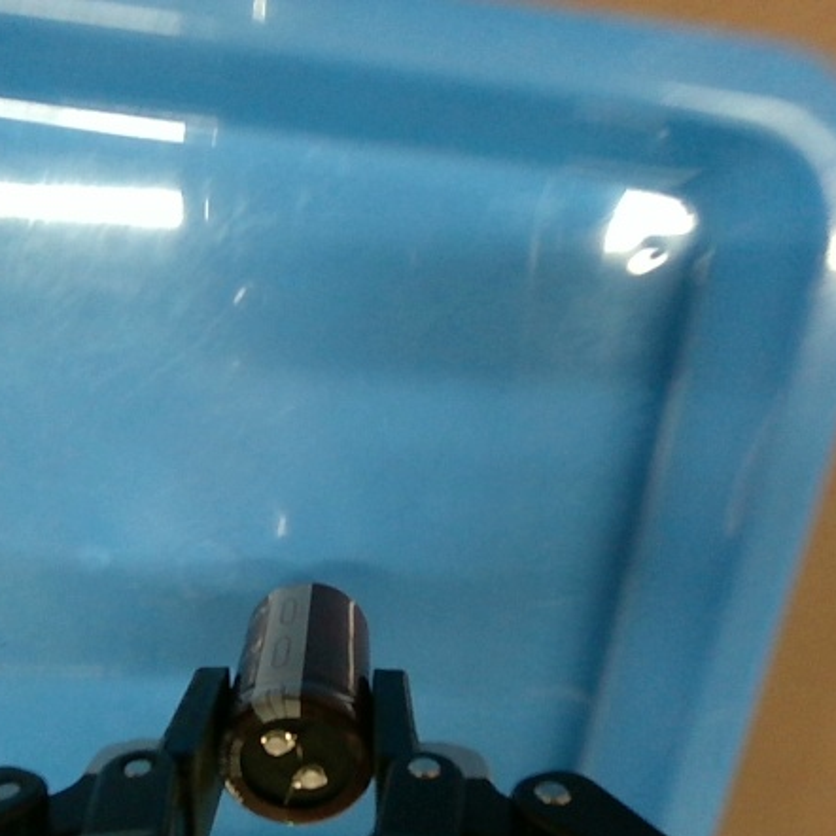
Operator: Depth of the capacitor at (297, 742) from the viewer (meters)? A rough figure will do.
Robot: Approximately 0.13m.
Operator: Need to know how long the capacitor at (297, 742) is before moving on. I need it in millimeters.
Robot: Approximately 51mm.
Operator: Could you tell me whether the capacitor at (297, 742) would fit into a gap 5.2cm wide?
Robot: Yes.
